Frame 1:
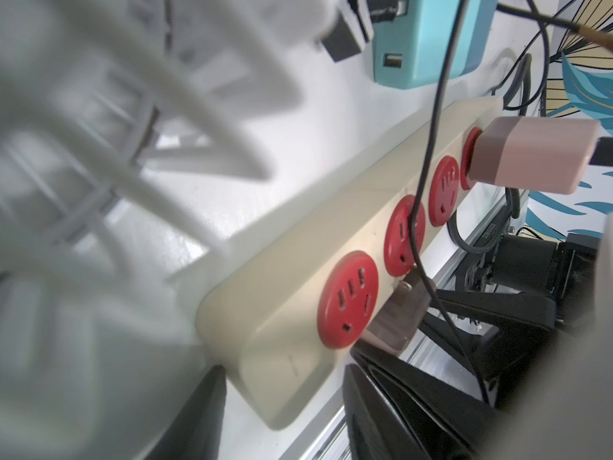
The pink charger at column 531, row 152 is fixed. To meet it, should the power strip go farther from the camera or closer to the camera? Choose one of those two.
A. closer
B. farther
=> B
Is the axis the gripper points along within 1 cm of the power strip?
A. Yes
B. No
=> B
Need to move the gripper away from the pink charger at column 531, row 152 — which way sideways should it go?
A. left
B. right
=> A
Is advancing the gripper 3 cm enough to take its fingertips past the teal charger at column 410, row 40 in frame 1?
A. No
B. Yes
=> A
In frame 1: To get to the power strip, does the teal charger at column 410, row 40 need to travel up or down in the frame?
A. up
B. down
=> B
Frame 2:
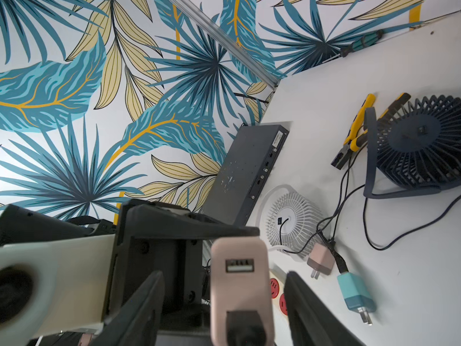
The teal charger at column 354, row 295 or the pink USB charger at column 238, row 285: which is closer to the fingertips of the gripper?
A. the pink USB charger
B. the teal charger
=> A
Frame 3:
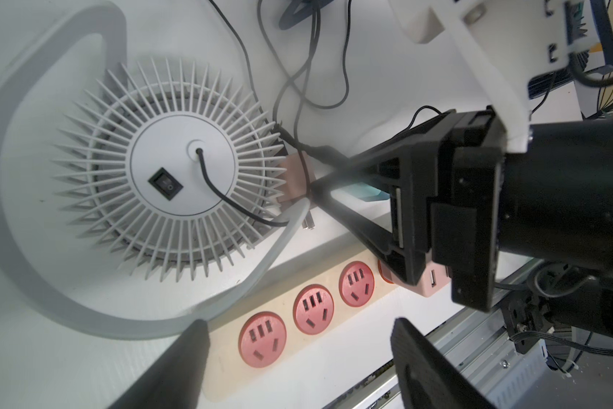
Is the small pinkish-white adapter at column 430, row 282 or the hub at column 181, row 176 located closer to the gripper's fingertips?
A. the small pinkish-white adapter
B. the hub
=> B
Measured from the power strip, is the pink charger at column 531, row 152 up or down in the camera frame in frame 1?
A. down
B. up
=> B
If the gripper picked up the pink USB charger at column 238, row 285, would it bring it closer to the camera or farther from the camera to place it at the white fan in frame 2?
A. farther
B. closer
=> A
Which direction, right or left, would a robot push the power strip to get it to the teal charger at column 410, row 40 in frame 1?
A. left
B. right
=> B
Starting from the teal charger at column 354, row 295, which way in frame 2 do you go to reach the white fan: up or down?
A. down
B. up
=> B
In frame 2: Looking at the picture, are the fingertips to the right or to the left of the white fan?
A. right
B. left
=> B
